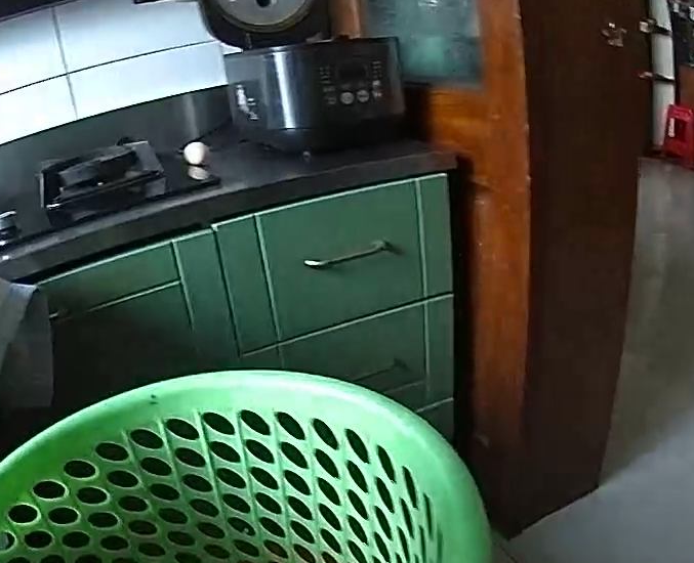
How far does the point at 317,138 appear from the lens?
3.311 feet

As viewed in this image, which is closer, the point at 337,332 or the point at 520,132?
the point at 520,132

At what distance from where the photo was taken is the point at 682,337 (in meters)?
1.98

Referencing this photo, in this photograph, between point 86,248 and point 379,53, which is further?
point 379,53

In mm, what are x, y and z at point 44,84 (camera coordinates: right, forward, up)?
(-586, 1154, 443)

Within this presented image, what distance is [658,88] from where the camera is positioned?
14.656 ft

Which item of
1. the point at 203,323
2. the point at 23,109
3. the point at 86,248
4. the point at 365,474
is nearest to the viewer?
the point at 365,474

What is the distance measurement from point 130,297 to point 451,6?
724mm

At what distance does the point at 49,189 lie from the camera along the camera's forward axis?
942mm

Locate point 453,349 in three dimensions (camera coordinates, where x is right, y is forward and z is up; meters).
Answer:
(0.197, 1.155, -0.120)

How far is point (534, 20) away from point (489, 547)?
81.9cm

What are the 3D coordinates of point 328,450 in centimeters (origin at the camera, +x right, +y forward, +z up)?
(-1.0, 35.5, -9.8)

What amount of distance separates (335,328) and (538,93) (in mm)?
488

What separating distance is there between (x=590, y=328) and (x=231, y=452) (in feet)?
2.91

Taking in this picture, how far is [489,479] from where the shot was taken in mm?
1200

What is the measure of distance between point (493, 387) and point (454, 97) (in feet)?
1.69

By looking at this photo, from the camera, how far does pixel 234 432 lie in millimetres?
374

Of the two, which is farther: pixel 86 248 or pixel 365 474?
pixel 86 248

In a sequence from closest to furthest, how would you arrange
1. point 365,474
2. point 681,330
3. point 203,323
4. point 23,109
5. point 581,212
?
point 365,474 → point 203,323 → point 581,212 → point 23,109 → point 681,330

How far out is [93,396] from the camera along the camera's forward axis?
84.1cm

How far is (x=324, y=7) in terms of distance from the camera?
122.9 centimetres

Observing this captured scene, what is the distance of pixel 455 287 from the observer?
1126 mm

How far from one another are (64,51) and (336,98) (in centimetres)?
59.8
